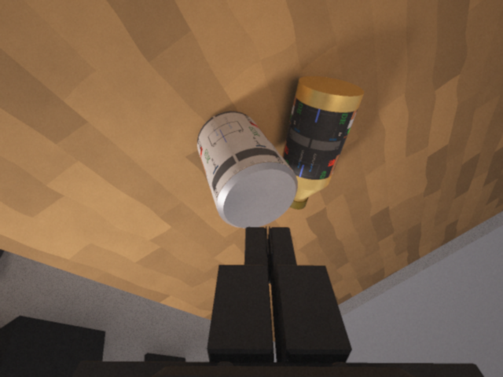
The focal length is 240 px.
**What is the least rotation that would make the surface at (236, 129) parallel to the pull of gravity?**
about 0°

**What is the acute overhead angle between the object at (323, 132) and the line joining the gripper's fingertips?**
about 84°

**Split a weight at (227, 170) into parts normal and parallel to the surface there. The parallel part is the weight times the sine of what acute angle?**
about 90°

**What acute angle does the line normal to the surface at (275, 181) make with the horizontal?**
about 90°

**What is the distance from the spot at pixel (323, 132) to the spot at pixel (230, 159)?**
about 11 centimeters

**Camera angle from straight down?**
about 44°

